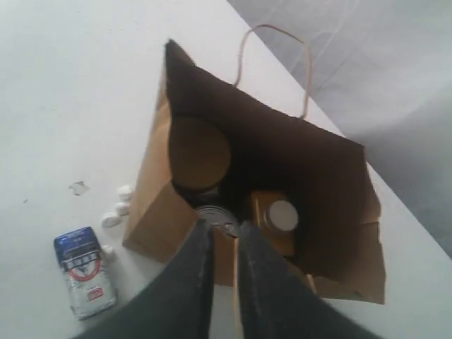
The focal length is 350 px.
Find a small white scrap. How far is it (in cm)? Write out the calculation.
Location: (110, 219)
Edge pixels: (102, 220), (121, 220)
Apparent size = 121 − 102 = 19 px
Actual size ≈ 2.5 cm
Depth = focal length × actual size ÷ apparent size = 350 × 2.5 ÷ 19 = 46.1 cm
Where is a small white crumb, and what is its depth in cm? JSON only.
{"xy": [121, 207], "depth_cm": 50.2}
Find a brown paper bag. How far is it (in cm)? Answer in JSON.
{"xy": [318, 166], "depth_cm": 42.6}
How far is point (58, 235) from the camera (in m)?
0.471
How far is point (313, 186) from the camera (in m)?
0.438
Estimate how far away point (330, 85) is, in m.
0.782
